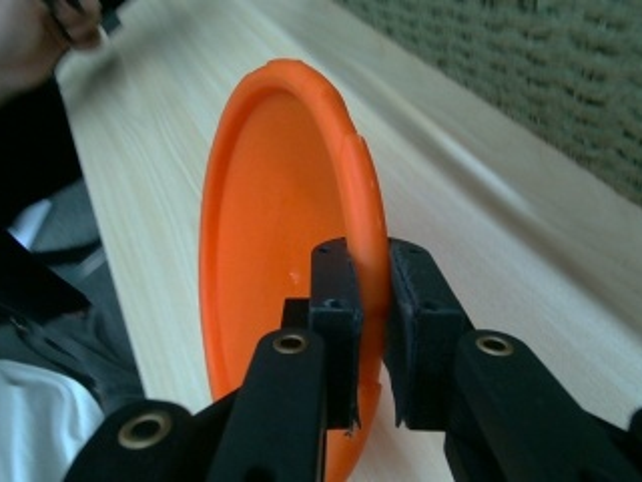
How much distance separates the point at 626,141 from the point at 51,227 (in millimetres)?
1934

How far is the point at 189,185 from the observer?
31.1cm

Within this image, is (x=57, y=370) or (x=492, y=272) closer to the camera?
(x=492, y=272)

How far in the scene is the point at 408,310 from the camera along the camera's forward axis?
0.249 feet

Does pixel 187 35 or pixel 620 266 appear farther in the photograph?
pixel 187 35

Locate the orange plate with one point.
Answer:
(283,231)

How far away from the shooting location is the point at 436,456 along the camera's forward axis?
0.559 ft

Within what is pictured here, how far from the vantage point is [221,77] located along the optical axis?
1.162ft

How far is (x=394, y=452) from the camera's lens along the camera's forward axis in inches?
6.99

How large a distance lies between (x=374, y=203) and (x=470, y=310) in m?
0.117

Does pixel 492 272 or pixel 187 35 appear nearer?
pixel 492 272

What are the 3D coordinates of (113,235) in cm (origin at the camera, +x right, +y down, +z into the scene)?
(-15.4, -0.4, 32.4)

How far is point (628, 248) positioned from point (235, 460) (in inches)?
7.21

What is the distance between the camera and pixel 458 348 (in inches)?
2.69

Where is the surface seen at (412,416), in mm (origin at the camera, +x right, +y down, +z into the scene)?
(16, 31, 77)

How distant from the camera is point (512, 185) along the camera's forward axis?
0.674ft

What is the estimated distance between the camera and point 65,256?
1.450 metres

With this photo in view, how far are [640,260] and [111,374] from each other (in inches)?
14.64
